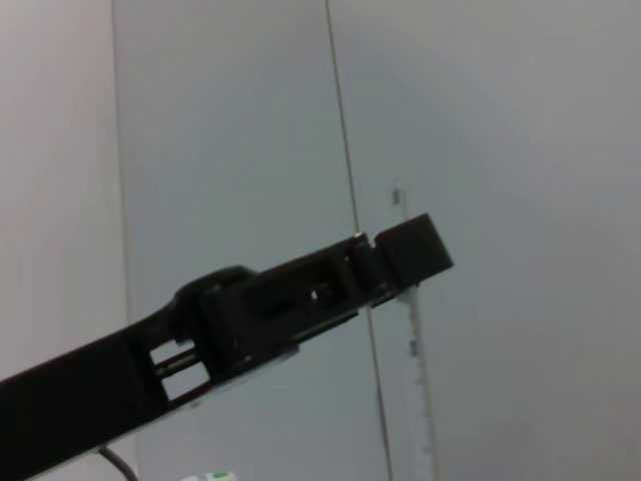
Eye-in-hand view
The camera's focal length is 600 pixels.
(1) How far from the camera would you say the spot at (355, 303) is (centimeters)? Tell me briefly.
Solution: The spot at (355, 303) has a depth from the camera of 12.0 cm.
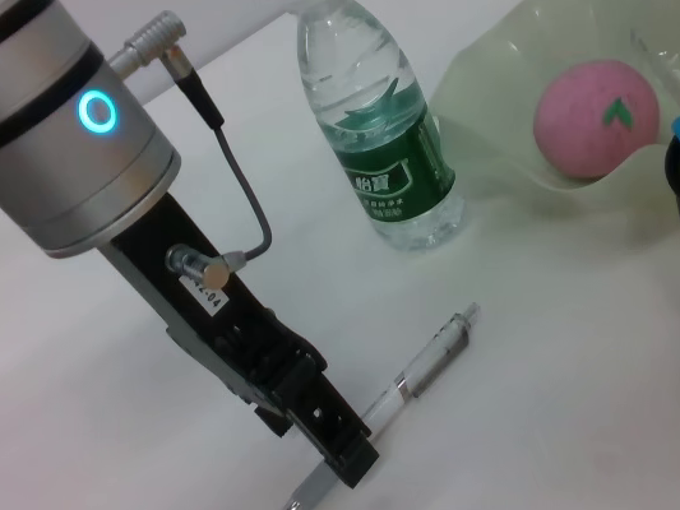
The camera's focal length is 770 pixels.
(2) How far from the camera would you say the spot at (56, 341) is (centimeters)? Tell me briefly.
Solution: The spot at (56, 341) has a depth from the camera of 56.0 cm.
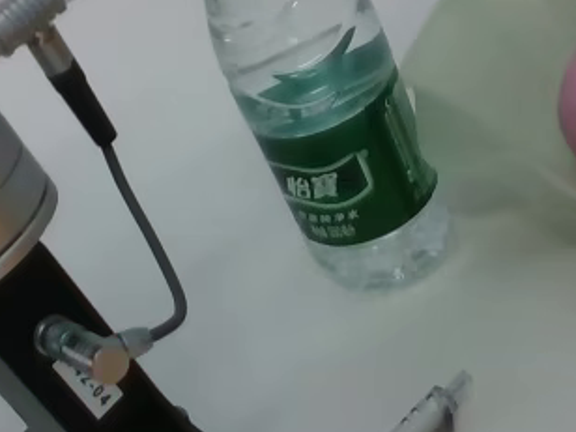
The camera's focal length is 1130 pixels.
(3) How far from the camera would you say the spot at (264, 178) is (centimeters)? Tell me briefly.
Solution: The spot at (264, 178) has a depth from the camera of 54.8 cm.
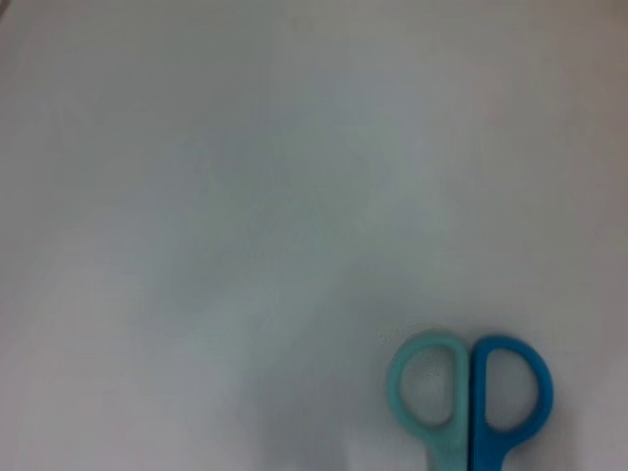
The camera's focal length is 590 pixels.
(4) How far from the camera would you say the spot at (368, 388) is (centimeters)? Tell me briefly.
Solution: The spot at (368, 388) has a depth from the camera of 19.8 cm.
